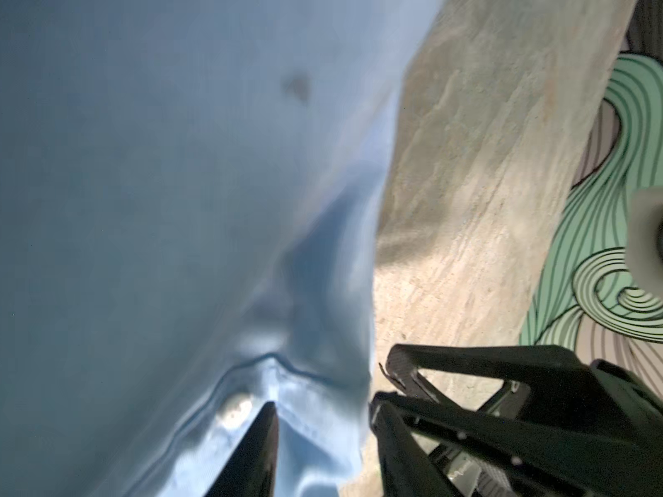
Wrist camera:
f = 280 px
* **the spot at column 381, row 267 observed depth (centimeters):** 19.0
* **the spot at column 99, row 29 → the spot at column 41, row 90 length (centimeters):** 2.3
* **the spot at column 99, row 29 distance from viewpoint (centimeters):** 8.0
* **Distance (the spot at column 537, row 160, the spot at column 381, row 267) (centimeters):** 21.9
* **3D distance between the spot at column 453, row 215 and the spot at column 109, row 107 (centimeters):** 21.6
